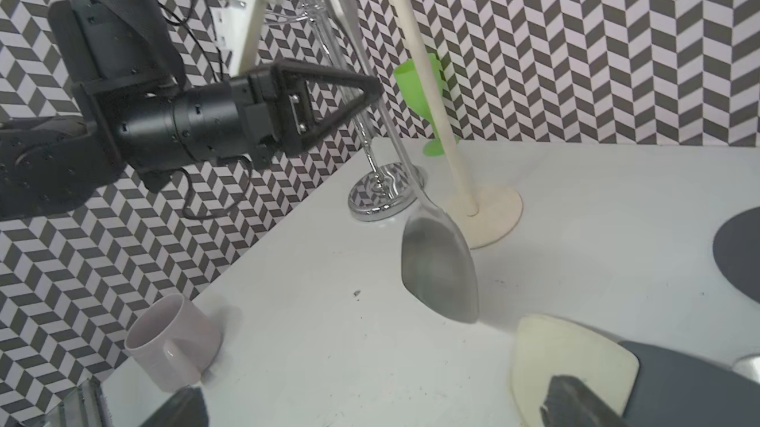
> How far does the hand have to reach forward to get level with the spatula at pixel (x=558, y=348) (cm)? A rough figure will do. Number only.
18
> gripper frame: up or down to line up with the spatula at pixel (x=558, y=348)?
down
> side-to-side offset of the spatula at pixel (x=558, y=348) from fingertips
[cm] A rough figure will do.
right: 19
